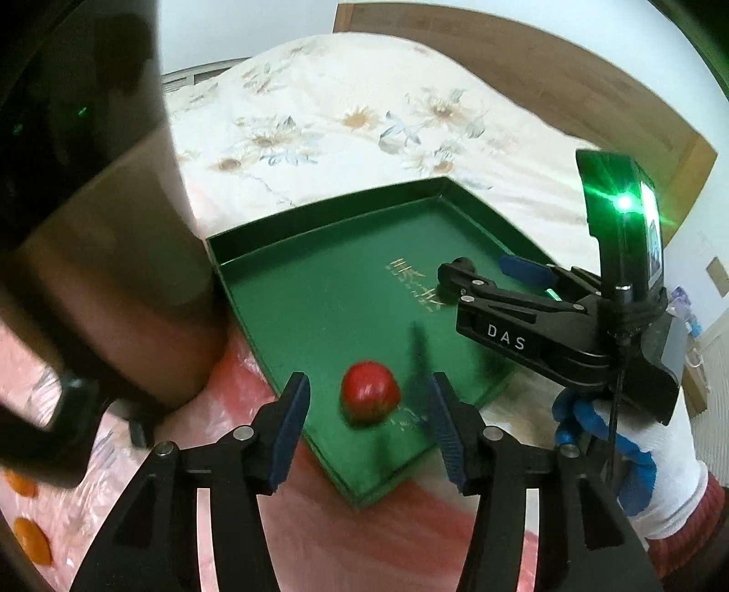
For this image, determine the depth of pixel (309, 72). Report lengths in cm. 51.6 cm
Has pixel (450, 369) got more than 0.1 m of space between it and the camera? yes
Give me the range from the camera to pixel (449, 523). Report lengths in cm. 11.9 cm
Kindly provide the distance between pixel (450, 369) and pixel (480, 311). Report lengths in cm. 8.1 cm
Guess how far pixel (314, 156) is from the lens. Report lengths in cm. 36.7 cm
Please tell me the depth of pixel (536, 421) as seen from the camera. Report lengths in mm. 172 mm
